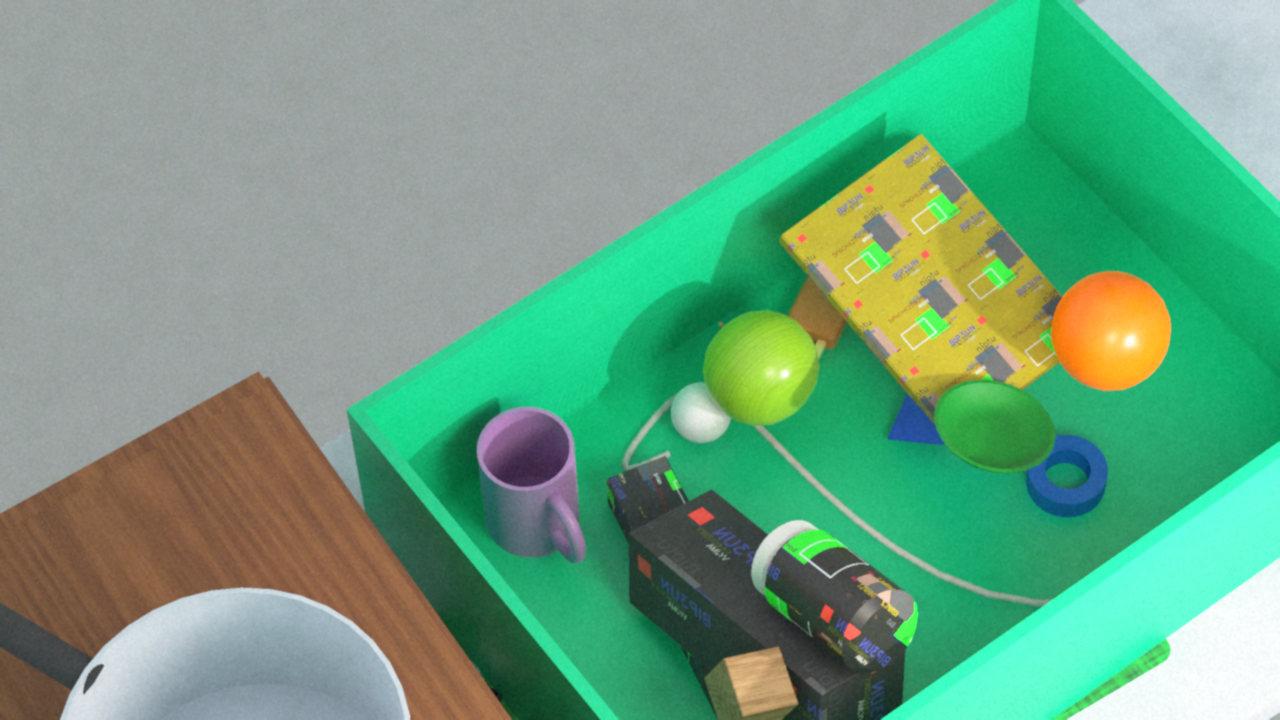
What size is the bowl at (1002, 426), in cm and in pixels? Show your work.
Actual size: about 8.1 cm
Edge pixels: (936, 426), (1053, 426)
Size in the image = 1053 - 936 = 117 px
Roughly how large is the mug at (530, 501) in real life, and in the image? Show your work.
Actual size: about 10.9 cm
Edge pixels: (520, 407), (537, 556)
Size in the image = sqrt((537 - 520)^2 + (556 - 407)^2) = 150 px
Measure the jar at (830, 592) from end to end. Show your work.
Actual size: about 11.8 cm
Edge pixels: (764, 539), (903, 650)
Size in the image = sqrt((903 - 764)^2 + (650 - 539)^2) = 178 px
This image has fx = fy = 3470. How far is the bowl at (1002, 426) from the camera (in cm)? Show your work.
Depth = focal length * actual size / size in the image = 3470 * 8.1 / 117 = 240.2 cm
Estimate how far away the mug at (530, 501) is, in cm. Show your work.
Depth = focal length * actual size / size in the image = 3470 * 10.9 / 150 = 252.2 cm
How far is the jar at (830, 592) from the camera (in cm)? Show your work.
Depth = focal length * actual size / size in the image = 3470 * 11.8 / 178 = 230.0 cm
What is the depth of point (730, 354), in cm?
239.4
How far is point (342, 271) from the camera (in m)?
3.598
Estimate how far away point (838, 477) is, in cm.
245.5
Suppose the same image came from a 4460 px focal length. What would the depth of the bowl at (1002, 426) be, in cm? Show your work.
Depth = focal length * actual size / size in the image = 4460 * 8.1 / 117 = 308.8 cm
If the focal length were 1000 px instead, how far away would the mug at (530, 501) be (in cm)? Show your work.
Depth = focal length * actual size / size in the image = 1000 * 10.9 / 150 = 72.7 cm
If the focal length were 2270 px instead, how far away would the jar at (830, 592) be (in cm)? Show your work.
Depth = focal length * actual size / size in the image = 2270 * 11.8 / 178 = 150.5 cm
